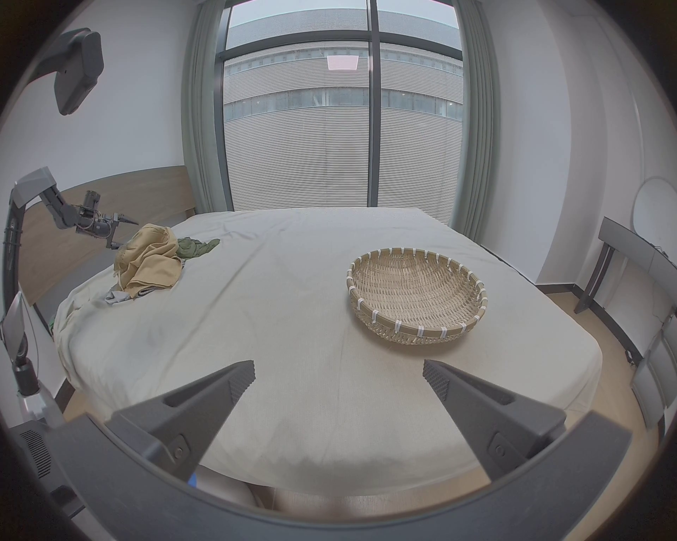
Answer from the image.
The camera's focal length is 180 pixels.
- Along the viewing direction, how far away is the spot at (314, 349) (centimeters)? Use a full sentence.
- The range from the camera to the spot at (314, 349) is 28.9 centimeters.
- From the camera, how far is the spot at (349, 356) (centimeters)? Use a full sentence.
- The distance between the lens and the spot at (349, 356) is 27.8 centimeters.
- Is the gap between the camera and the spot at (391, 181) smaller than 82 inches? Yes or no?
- yes
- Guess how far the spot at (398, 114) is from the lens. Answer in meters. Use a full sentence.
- The camera is separated from the spot at (398, 114) by 1.216 meters.
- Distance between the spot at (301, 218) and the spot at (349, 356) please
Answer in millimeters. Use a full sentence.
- Measured in 3D, the distance from the spot at (301, 218) to the spot at (349, 356) is 957 millimeters.
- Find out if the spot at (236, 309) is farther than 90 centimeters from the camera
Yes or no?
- no
